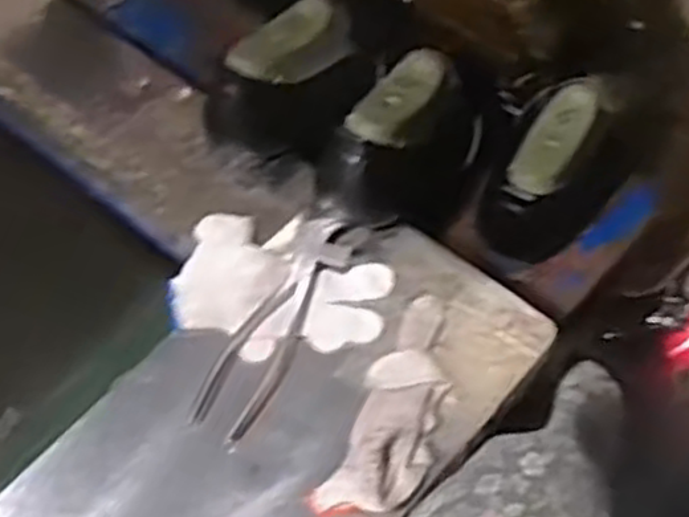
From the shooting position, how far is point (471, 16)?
3.067 ft

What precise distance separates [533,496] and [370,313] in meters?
0.19

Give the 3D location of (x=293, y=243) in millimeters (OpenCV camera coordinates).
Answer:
(-40, -11, 714)

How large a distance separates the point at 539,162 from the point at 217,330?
29.2 cm

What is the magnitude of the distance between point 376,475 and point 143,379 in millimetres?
183

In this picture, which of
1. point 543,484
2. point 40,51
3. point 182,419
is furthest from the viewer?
point 40,51

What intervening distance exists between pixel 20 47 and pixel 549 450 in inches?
29.27

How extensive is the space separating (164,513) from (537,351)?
11.19 inches

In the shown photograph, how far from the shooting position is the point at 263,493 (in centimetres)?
61.4

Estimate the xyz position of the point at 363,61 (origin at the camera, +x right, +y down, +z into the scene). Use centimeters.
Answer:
(1.9, -19.3, 91.7)

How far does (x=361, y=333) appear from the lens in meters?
0.68

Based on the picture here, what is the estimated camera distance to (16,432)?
68.0 cm

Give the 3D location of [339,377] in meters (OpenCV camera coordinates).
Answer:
(-0.003, 0.087, 0.662)

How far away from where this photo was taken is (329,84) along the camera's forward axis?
900 millimetres

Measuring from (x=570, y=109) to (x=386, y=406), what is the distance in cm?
30.3

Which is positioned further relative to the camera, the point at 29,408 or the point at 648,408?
the point at 648,408

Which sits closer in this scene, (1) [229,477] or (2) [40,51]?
(1) [229,477]

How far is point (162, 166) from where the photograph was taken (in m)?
0.78

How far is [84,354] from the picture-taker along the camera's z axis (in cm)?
70.9

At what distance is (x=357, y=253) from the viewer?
0.71 metres

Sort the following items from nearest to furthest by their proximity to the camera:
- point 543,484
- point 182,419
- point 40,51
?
point 543,484
point 182,419
point 40,51

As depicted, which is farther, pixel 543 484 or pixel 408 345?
pixel 408 345

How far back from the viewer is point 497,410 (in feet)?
2.08
